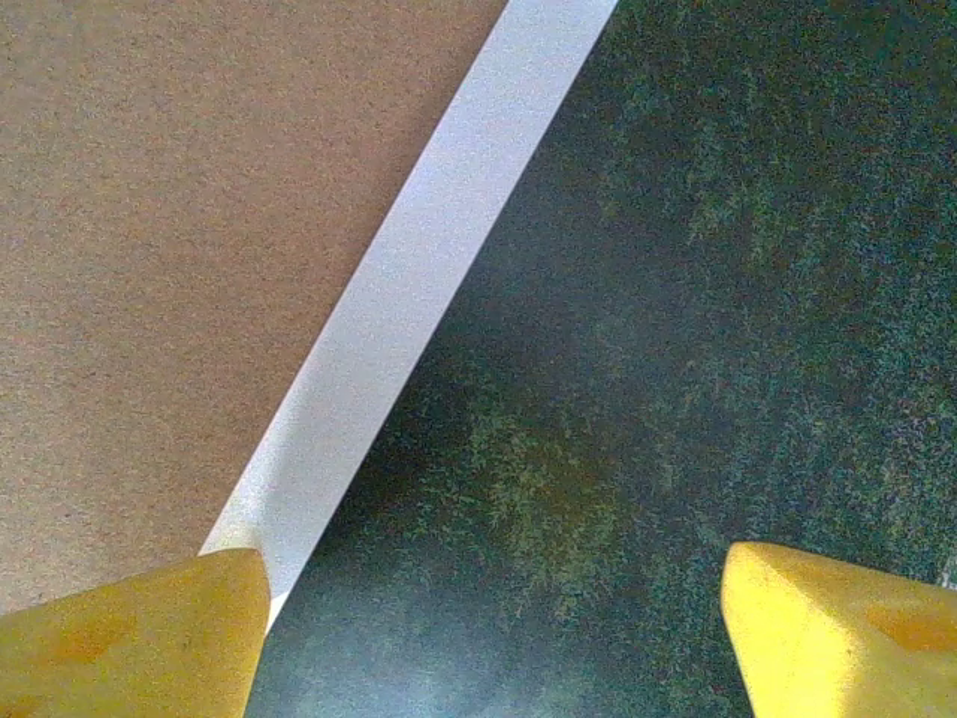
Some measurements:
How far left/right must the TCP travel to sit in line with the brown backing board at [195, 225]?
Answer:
0.047 metres left.
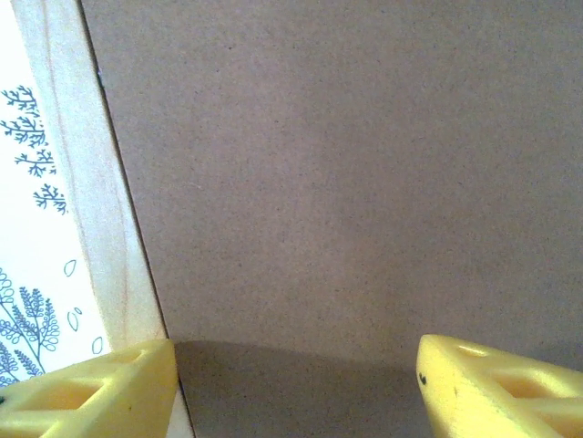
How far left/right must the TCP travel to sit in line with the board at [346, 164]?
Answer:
0.015 metres right.
